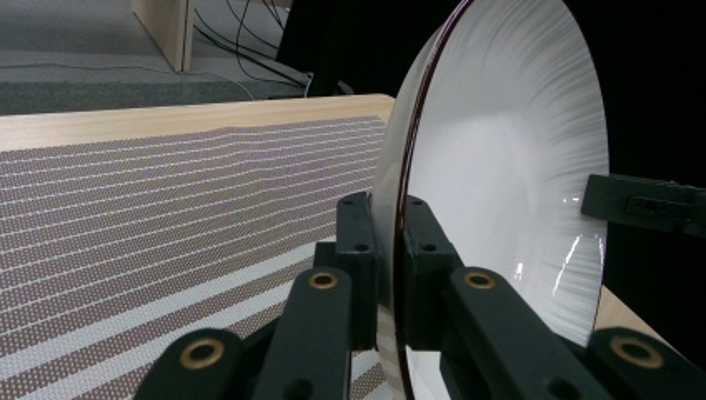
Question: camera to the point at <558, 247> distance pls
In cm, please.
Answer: Approximately 19.7 cm.

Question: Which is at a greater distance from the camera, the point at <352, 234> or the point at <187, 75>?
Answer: The point at <187, 75>.

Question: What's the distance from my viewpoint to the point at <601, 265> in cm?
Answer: Approximately 19.3 cm.

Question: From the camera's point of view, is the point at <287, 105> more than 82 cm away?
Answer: No.

